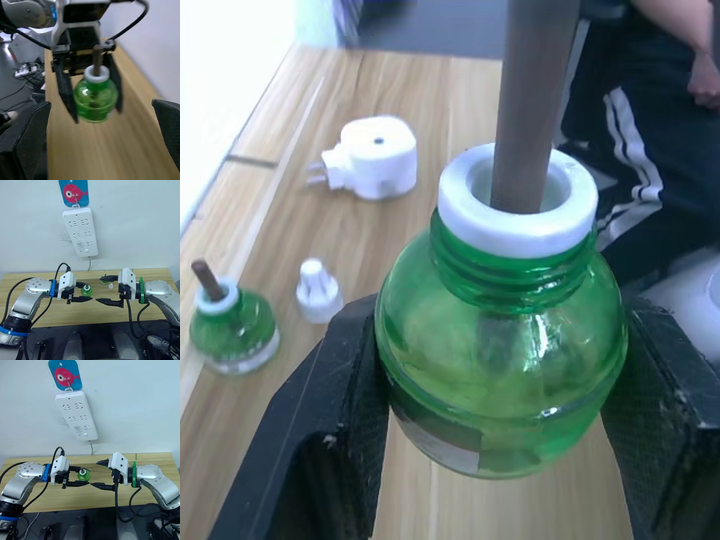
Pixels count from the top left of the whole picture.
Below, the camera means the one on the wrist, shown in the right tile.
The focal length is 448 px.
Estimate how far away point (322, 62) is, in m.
0.51
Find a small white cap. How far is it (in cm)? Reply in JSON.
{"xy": [319, 290], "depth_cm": 25.6}
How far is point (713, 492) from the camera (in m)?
0.06
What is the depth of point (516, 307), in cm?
6.4
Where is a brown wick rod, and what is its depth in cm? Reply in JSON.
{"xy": [536, 90], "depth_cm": 5.5}
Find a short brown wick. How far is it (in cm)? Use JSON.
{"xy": [206, 279], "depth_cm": 20.7}
